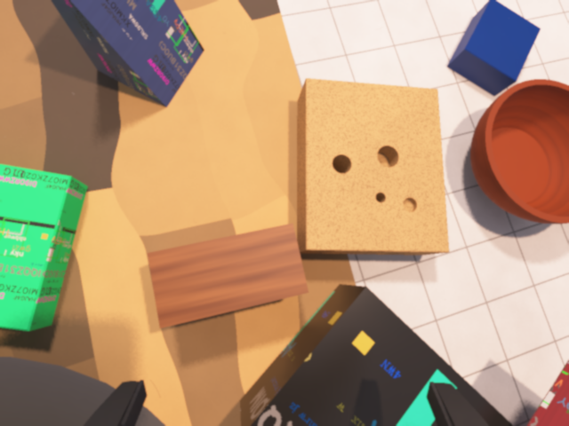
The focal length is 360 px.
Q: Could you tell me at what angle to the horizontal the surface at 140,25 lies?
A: 64 deg.
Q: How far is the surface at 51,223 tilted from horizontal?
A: 1 deg.
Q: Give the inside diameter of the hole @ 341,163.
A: 1.1 cm.
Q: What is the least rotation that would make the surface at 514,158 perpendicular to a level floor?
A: 90 deg.
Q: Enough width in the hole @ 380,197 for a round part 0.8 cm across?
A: Nope.
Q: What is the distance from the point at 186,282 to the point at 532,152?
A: 23.9 cm.
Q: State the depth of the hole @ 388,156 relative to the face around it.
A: 1.2 cm.
